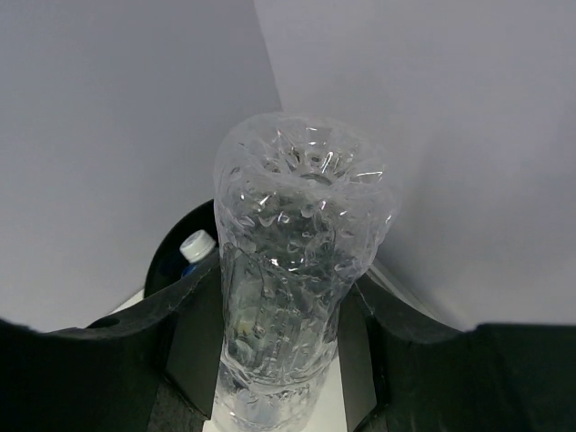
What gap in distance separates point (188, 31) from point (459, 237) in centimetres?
32.0

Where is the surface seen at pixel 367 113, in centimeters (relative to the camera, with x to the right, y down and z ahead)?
(7.0, -9.1, 31.4)

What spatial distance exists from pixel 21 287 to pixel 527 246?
1.772 ft

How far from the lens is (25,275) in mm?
432

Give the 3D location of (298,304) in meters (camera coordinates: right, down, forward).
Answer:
(0.004, 0.031, 0.124)

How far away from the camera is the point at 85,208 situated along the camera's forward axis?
0.415 m

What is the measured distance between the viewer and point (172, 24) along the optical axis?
322 mm

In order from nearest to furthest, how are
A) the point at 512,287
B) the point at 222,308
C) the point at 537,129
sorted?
the point at 222,308 < the point at 537,129 < the point at 512,287

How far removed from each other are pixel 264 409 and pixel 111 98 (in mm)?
312

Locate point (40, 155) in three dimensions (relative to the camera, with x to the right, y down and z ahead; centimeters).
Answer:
(-23.3, -5.7, 33.7)

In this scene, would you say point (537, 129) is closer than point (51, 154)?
Yes

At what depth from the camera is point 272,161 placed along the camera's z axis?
0.429 ft

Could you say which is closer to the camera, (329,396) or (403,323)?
(403,323)

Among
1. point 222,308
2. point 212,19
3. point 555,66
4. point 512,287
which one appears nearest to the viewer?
point 222,308

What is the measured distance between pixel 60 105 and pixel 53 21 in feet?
0.235

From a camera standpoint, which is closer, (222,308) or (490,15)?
(222,308)

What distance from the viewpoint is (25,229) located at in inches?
15.22

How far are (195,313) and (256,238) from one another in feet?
0.111

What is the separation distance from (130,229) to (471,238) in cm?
41.5

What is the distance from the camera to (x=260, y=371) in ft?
0.444

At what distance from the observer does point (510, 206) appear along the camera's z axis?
242 mm

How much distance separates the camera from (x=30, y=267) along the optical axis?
428 mm

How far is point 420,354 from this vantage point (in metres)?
0.044
